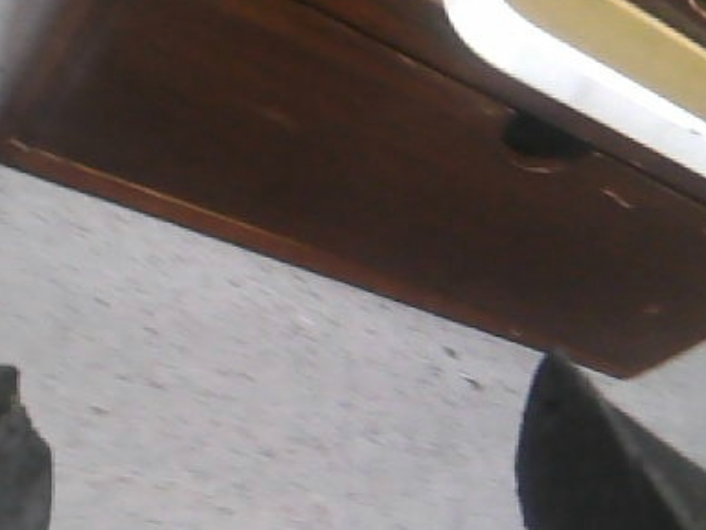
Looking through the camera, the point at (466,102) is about 12.0 inches away.
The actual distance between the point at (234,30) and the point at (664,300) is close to 9.3 inches.
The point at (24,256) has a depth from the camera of 11.8 inches.
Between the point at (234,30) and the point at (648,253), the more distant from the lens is the point at (648,253).
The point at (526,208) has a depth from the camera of 13.9 inches.
